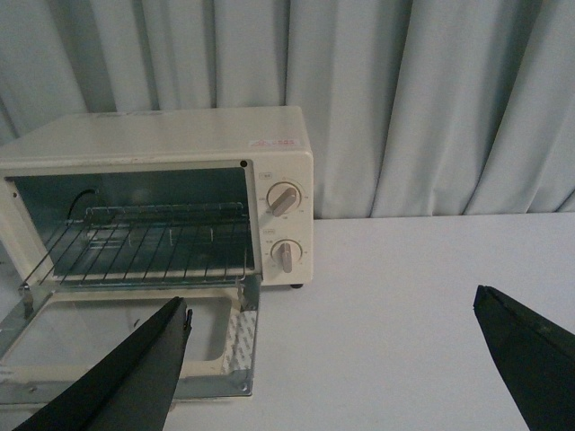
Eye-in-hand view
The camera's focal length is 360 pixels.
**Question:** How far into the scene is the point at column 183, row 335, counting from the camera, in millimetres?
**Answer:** 99

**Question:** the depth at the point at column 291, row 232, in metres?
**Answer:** 0.414

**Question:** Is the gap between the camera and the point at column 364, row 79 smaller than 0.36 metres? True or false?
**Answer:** False.

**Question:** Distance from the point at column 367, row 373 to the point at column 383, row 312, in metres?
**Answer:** 0.095

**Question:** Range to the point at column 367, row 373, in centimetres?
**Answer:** 38.0

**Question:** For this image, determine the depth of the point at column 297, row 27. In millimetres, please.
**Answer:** 470

